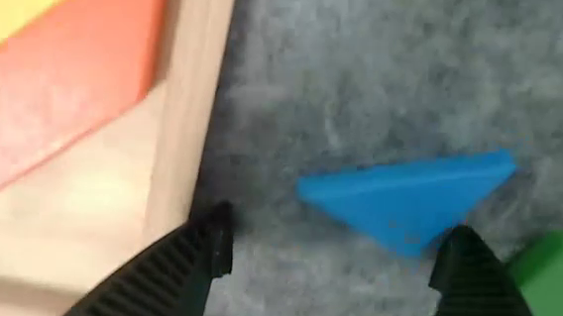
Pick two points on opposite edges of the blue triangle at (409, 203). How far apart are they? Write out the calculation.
Physical size ≈ 2.4 cm
Edge pixels: (404, 164), (416, 255)
Size in the image = √((416 − 404)² + (255 − 164)²) = 92 px
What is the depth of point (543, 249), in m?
0.113
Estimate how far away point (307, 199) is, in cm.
11.5
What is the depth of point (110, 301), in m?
0.088
